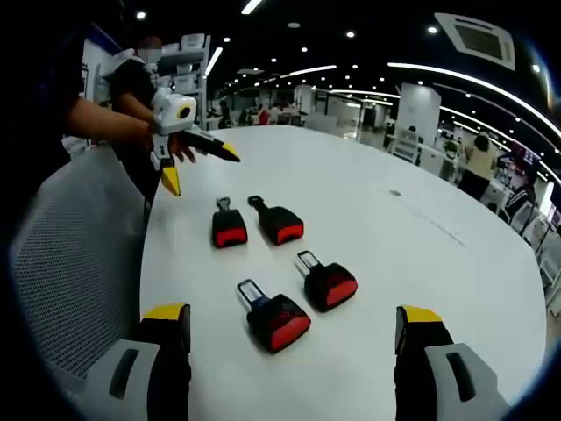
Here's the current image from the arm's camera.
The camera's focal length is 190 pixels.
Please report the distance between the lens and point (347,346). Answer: 15.1 centimetres
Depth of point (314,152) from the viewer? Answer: 77.6 centimetres
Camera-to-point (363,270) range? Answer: 24.0 centimetres
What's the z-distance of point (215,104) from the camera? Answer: 487.6 centimetres
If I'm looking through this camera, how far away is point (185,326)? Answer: 7.9 centimetres
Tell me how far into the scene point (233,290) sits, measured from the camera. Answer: 20.6 centimetres
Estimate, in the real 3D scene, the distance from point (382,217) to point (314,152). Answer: 51.0 centimetres
